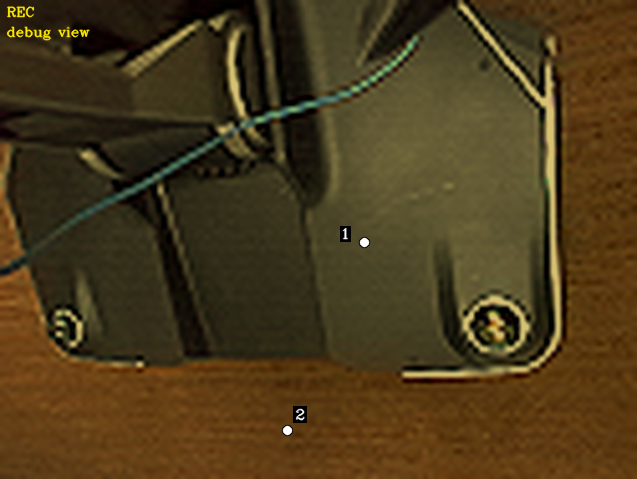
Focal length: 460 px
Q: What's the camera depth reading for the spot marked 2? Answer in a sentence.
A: In camera coordinates, the spot marked 2 has a depth of 0.668 meters.
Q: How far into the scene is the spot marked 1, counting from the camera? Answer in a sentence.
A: The distance between the lens and the spot marked 1 is 0.457 meters.
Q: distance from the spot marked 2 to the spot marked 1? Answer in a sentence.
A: Going straight from the spot marked 2 to the spot marked 1 covers 0.358 meters.
